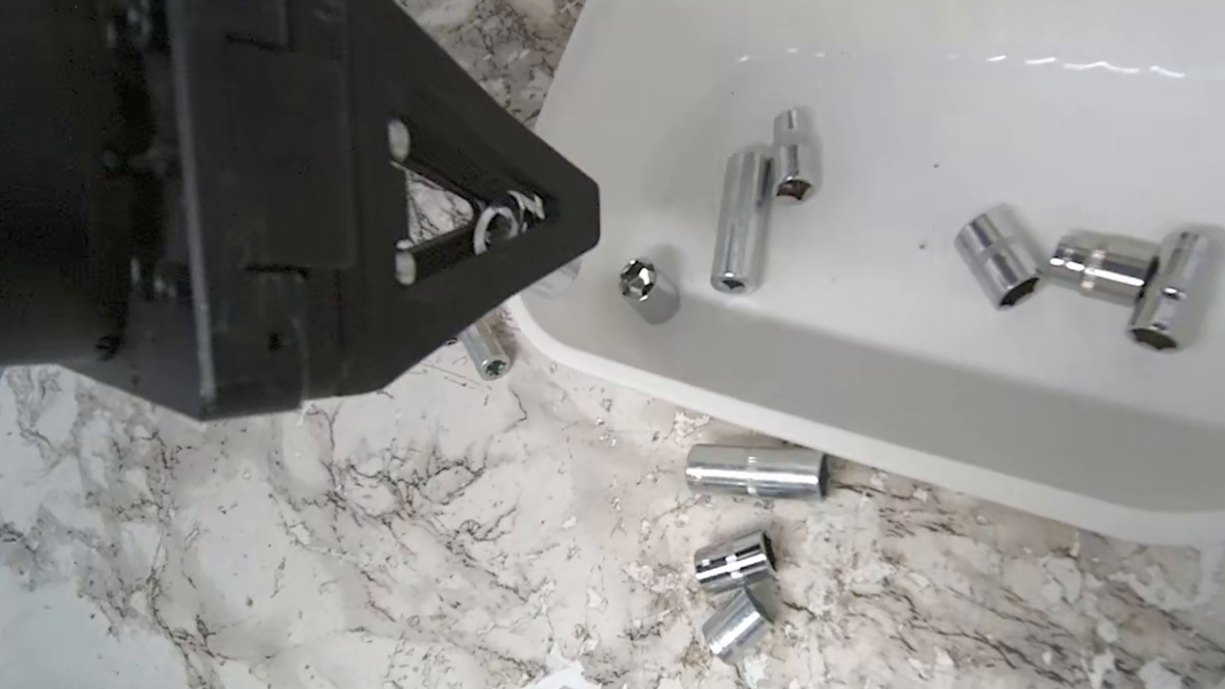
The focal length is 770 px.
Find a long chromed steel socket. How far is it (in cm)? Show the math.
Pixel: (780, 473)
Endpoints: (686, 469), (826, 473)
Size in the image = √((826 − 686)² + (473 − 469)²) = 140 px
Physical size ≈ 4.8 cm
Distance = focal length × physical size / size in the image = 770 × 4.8 / 140 = 26.4 cm
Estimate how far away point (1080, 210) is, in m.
0.245
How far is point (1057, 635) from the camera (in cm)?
22.2
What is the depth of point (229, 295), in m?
0.105
